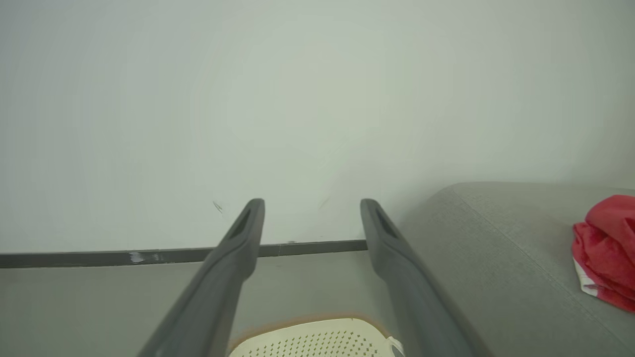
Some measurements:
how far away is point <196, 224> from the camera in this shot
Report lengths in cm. 54.7 centimeters
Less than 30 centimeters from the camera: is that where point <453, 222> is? No
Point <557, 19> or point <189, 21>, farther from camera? Point <557, 19>
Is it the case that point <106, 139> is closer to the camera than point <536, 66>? Yes
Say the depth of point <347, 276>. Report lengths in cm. 64.8 centimeters
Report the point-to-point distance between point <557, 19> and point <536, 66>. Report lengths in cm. 9.8 centimeters
